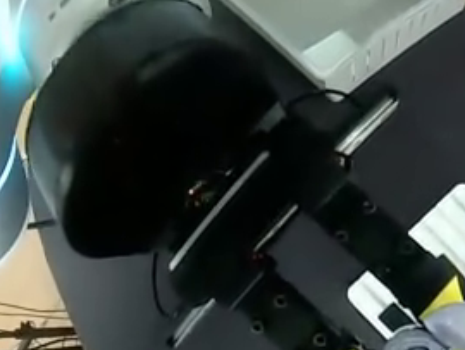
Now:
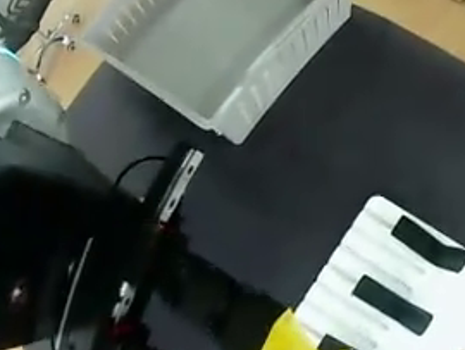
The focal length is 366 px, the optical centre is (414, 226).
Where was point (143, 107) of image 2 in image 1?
[238, 41]
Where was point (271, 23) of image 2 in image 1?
out of view
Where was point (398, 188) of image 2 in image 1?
out of view
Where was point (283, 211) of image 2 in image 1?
[370, 176]
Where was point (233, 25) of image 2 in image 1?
out of view
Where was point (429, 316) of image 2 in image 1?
out of view
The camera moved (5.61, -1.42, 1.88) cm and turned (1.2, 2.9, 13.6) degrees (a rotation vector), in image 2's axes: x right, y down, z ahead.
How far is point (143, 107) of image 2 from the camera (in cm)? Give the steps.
Match in image 1: (238, 41)
Lens distortion: too large to triangulate
Depth by eye ≈ 35.1 cm
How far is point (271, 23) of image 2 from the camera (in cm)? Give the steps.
Match in image 1: out of view, so can't triangulate
Depth by eye ≈ 38.7 cm
